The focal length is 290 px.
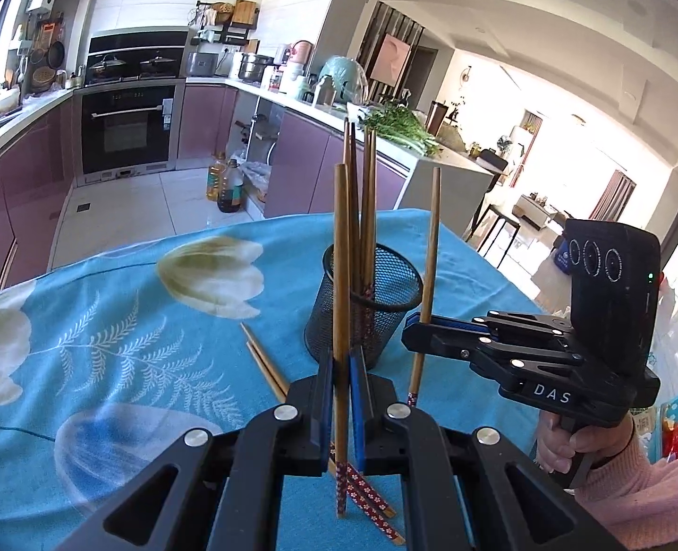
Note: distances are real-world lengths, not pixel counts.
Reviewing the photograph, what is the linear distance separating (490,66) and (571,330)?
5.678 m

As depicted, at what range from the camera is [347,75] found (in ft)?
4.665

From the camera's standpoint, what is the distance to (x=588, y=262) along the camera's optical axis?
133mm

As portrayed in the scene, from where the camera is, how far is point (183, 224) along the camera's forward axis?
153.6cm

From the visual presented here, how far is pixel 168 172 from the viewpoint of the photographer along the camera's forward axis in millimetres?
1958

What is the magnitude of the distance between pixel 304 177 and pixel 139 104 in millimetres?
1536

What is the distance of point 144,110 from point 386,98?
304.9 cm

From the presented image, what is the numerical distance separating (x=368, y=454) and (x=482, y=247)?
10.519 ft

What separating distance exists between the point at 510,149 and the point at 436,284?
5921mm

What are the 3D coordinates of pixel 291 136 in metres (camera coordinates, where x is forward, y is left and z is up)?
(1.246, 0.222, 0.651)

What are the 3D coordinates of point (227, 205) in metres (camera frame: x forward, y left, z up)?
(1.732, 0.710, 0.448)

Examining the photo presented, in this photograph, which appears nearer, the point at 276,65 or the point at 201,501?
the point at 201,501

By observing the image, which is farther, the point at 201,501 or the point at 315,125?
the point at 315,125

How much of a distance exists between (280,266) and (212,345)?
0.138 m

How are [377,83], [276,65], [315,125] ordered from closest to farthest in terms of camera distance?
1. [315,125]
2. [276,65]
3. [377,83]

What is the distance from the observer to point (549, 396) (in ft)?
0.337

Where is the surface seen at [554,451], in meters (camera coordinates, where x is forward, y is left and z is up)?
(0.131, -0.150, -0.122)

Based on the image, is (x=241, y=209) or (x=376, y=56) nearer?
(x=241, y=209)

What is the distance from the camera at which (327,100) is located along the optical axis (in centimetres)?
125.1

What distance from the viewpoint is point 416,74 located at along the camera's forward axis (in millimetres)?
3442

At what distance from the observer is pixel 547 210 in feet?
13.010

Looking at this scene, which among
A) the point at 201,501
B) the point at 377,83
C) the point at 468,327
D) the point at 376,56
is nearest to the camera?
the point at 201,501

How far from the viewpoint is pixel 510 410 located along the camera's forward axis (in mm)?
274
